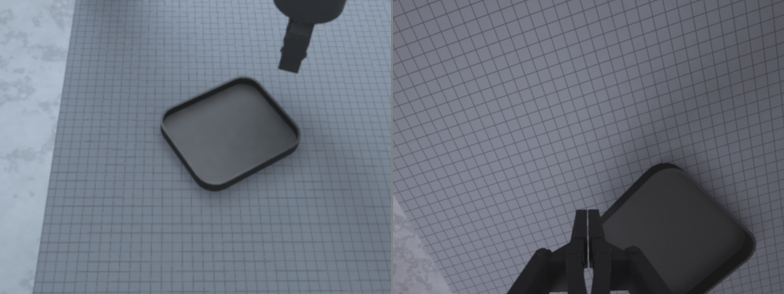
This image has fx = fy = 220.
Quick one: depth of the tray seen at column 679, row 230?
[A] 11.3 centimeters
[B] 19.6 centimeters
[B]
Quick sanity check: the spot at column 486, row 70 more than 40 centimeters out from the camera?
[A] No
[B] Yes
[A]
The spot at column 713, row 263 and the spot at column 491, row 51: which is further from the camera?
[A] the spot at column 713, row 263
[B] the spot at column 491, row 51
[A]
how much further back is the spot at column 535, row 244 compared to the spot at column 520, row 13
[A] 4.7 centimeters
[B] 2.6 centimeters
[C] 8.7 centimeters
[A]
